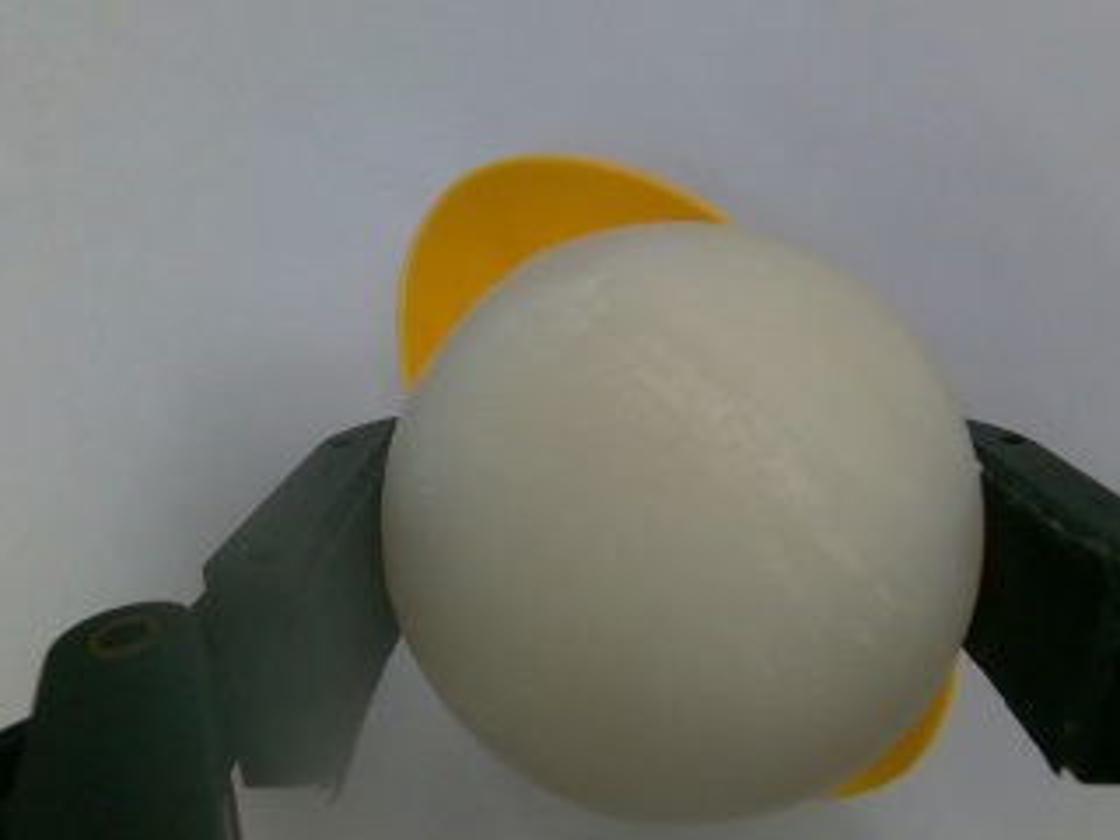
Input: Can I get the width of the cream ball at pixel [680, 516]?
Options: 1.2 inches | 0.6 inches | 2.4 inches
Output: 2.4 inches
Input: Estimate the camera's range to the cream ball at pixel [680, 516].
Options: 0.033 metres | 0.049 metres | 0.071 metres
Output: 0.071 metres
